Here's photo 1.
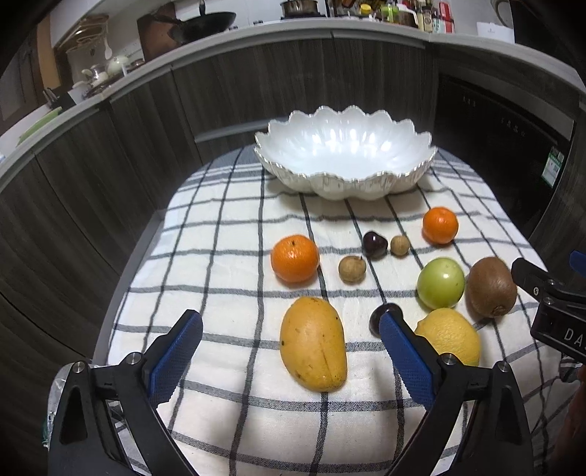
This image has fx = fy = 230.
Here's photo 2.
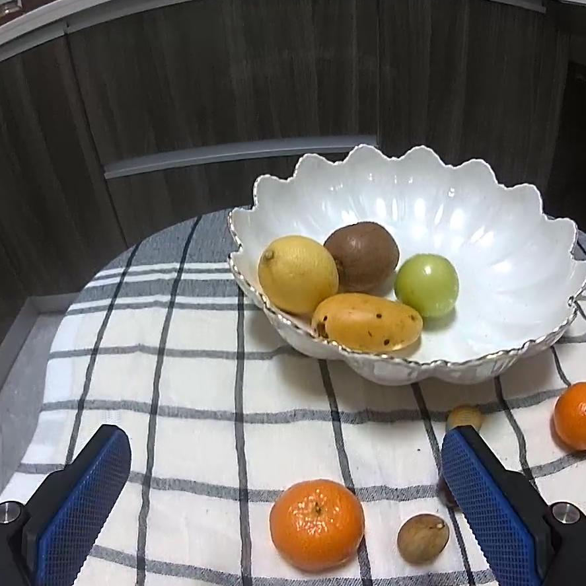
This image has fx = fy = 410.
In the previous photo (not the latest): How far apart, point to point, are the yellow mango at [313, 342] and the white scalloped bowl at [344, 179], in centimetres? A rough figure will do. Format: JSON {"result_cm": 17}
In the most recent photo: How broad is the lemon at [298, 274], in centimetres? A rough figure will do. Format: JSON {"result_cm": 5}
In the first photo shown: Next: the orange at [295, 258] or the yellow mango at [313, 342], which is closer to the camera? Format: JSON {"result": "yellow mango"}
